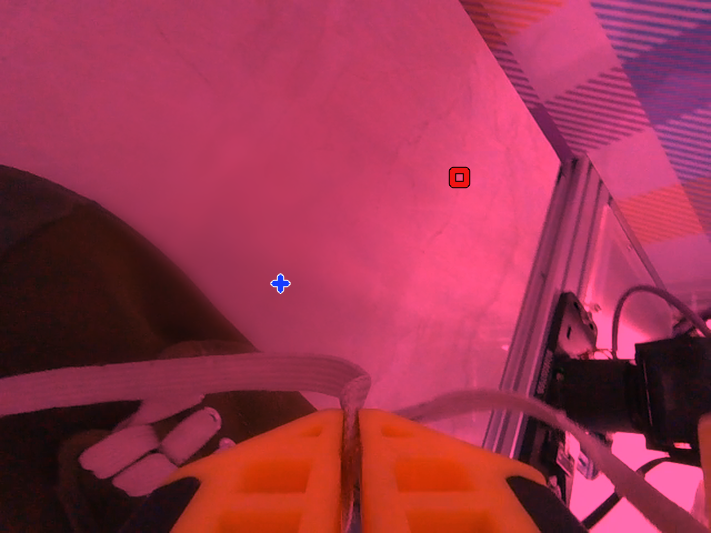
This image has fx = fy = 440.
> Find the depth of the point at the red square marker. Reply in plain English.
The range from the camera to the point at the red square marker is 36.5 centimetres.
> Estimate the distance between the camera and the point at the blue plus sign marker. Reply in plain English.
Seen from the camera, the point at the blue plus sign marker lies at a depth of 23.9 centimetres.
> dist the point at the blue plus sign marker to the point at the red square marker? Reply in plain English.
The point at the red square marker lies at a distance from the point at the blue plus sign marker of about 19.9 centimetres.
